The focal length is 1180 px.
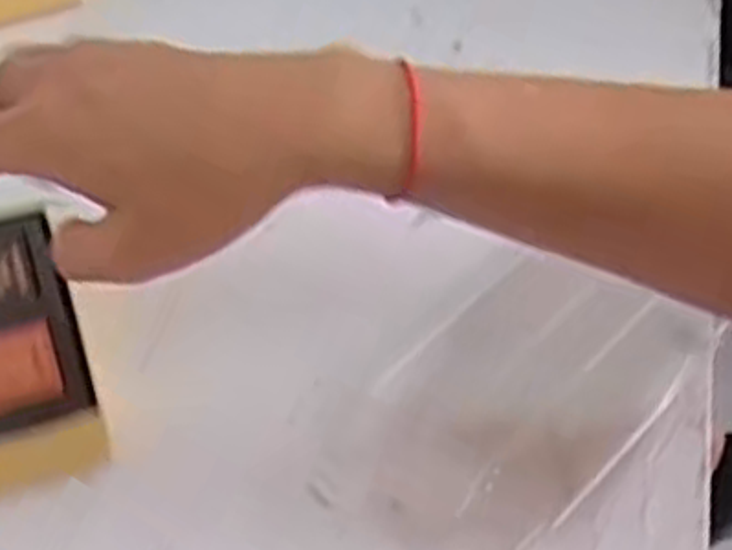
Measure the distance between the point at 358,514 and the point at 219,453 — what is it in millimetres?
58

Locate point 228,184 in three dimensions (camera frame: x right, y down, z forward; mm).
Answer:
(-42, -28, 358)

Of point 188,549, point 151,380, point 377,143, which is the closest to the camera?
point 377,143

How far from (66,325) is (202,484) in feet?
0.26

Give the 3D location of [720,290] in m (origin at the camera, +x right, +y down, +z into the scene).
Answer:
(0.114, 0.005, 0.383)

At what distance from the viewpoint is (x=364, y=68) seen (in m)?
0.36

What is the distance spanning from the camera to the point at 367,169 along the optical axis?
35.5 centimetres

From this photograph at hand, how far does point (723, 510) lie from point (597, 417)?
698mm

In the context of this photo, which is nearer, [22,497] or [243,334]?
[22,497]

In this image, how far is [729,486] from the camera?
3.681ft

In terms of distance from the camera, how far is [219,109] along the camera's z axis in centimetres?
35.8

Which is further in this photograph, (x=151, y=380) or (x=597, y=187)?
(x=151, y=380)

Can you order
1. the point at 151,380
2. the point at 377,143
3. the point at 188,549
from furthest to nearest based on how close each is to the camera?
the point at 151,380 → the point at 188,549 → the point at 377,143

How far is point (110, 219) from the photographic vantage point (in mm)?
365

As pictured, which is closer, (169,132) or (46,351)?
(169,132)

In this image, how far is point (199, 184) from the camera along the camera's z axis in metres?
0.36

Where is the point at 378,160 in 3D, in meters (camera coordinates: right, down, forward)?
(0.004, -0.034, 0.352)

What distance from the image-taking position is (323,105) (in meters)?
0.35

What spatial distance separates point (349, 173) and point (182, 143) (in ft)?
0.17

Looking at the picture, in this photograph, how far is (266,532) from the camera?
41.3 cm

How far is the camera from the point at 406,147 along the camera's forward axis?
13.73 inches

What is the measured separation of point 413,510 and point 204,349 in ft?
0.34

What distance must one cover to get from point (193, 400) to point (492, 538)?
124mm
